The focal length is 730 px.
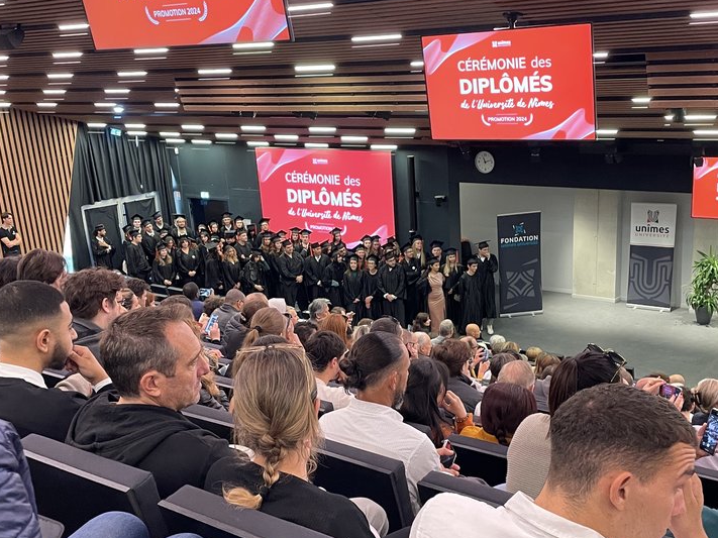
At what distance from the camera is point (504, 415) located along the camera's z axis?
344 cm

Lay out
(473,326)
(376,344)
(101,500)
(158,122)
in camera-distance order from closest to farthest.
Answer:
1. (101,500)
2. (376,344)
3. (473,326)
4. (158,122)

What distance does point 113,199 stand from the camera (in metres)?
16.6

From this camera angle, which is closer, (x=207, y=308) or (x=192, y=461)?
(x=192, y=461)

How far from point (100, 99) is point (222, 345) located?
913cm

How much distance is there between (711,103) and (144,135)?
42.0ft

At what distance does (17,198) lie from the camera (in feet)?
49.1

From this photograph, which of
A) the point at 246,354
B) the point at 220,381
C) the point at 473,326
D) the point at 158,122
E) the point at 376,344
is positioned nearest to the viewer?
the point at 246,354

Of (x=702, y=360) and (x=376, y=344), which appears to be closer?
(x=376, y=344)

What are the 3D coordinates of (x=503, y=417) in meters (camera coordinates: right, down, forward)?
(0.67, 0.69, 3.45)

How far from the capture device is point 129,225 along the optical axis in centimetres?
1603

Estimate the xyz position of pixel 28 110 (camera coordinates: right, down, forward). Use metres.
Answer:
(-6.86, -3.29, 14.97)

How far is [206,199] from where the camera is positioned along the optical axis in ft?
56.1

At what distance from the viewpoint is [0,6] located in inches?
276

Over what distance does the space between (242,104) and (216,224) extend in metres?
4.38

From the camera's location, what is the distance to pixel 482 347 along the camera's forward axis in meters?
8.22

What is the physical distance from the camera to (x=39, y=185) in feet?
50.4

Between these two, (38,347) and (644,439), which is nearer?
(644,439)

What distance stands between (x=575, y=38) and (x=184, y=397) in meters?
4.92

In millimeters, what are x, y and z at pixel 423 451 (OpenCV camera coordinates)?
(234, 667, 2679)

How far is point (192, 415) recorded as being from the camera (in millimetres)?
2880

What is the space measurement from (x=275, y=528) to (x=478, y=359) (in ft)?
19.0

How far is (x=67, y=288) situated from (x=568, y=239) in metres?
11.2
